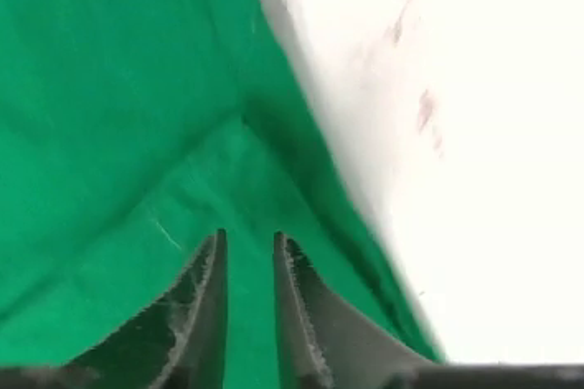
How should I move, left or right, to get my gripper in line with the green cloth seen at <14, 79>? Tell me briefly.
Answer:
Relative to the end effector, the green cloth seen at <14, 79> falls on the left.
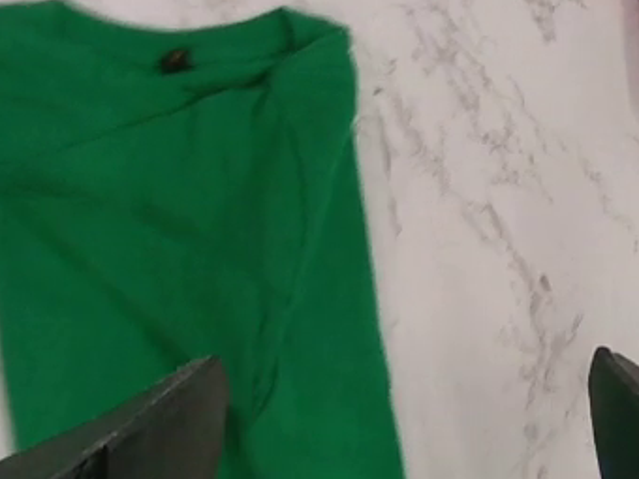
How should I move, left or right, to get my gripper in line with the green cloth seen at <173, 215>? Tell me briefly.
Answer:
Relative to the end effector, the green cloth seen at <173, 215> falls on the left.
